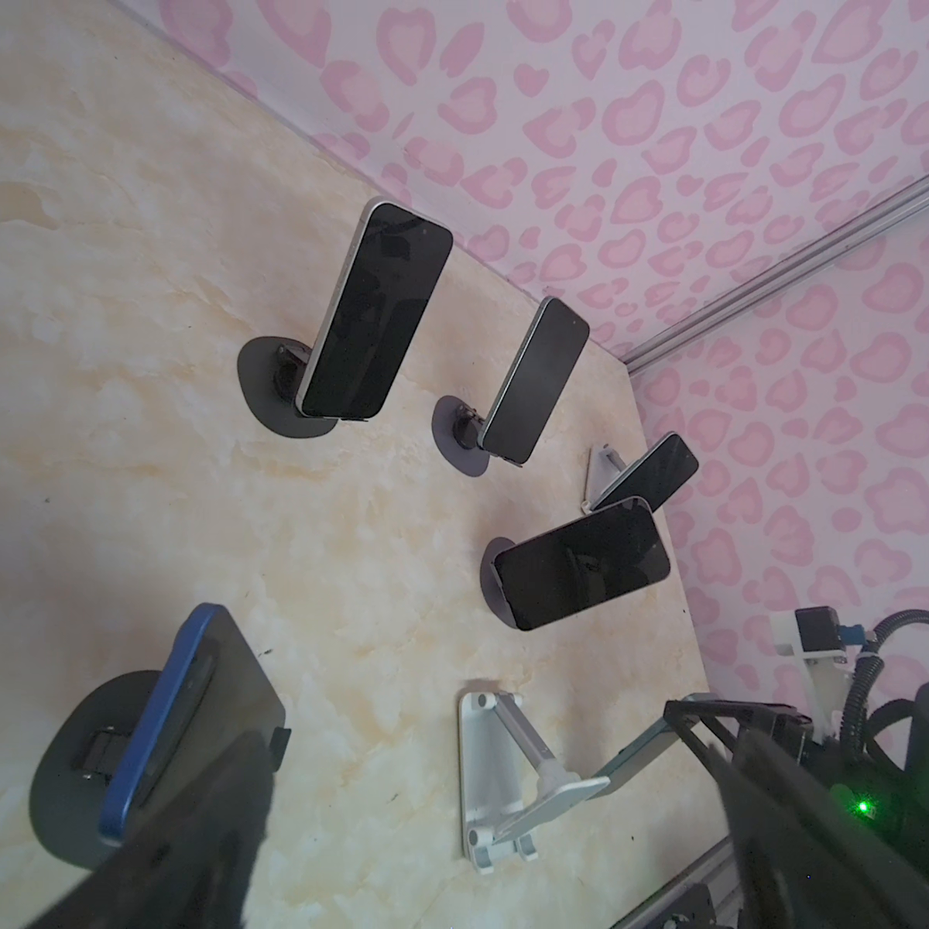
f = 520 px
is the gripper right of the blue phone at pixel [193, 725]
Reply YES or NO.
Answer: YES
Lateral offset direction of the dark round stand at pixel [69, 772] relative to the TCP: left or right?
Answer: left
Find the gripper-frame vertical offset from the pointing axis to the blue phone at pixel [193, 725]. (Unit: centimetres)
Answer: down by 7.3
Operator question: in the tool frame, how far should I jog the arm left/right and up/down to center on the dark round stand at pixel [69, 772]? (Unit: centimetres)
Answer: left by 20.1, then down by 14.6
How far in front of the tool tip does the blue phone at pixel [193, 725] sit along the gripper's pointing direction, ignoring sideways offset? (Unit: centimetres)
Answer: 6.6
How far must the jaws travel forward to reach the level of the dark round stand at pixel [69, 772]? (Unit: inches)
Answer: 4.0
